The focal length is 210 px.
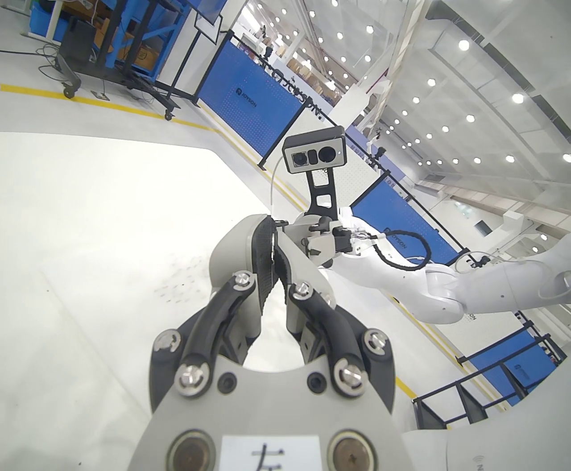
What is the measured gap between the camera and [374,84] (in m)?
4.55

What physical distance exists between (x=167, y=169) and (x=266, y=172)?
9.728ft

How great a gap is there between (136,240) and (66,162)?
0.570 ft

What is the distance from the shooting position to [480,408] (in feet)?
5.06

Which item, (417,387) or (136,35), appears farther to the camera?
(417,387)

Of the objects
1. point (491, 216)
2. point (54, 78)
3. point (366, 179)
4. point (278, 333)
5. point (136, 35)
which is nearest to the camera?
point (278, 333)

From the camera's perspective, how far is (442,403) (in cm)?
217.3

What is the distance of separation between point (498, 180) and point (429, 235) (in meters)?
4.09

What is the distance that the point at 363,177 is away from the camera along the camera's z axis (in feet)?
9.65

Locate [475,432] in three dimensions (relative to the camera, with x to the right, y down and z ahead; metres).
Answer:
(0.270, 0.267, 0.253)

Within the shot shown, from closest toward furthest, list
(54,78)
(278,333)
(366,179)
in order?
1. (278,333)
2. (54,78)
3. (366,179)

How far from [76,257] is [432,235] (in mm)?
3643

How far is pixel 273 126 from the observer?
3.03 m

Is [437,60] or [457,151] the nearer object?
[437,60]

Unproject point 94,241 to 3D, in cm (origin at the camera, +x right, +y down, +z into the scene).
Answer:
(-24.3, 0.7, 27.3)

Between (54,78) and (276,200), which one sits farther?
(276,200)

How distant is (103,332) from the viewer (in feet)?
0.71

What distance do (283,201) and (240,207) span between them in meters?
2.49

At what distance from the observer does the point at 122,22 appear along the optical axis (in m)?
1.78

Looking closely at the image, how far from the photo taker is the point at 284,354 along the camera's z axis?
0.37 metres

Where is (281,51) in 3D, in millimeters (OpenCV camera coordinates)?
(112, -5206, 5757)

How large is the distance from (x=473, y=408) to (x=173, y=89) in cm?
458.0

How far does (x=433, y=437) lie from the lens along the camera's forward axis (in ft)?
0.94
